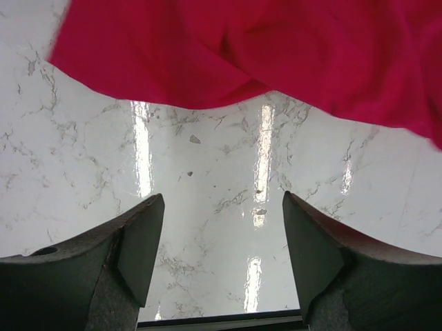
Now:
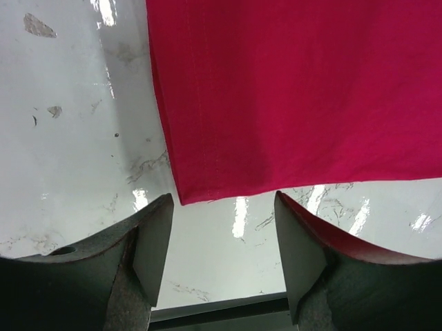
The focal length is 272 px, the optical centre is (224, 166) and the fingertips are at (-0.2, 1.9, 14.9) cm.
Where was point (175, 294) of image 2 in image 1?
[227, 302]
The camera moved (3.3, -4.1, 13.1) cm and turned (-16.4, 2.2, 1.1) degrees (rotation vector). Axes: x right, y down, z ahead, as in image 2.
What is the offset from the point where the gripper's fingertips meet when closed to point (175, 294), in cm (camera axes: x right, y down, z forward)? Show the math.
Match in image 1: (227, 302)
Lens distortion: small
With the camera's turn undone = (227, 302) rotated by (16.4, -2.2, -1.1) degrees = (218, 215)
Parallax in y = 215 − 294 = -79 px
Pixels from centre = 215 − 166 = 49 px
Depth = (focal length × move down − pixels from centre × move ahead) ÷ parallax = (272 × (-4.1) − 49 × 13.1) ÷ (-79) = (-1115.2 − 641.9) ÷ (-79) = -1757.1 ÷ (-79) = 22.2 cm
Right of the camera ≈ -4.1 cm
Down from the camera ≈ 10.7 cm
Offset = (right, down, depth) − fingertips = (-4.1, 10.7, 22.2) − (-0.2, 1.9, 14.9) = (-3.9, 8.8, 7.3) cm
Would closing now pinch that exact spot? no
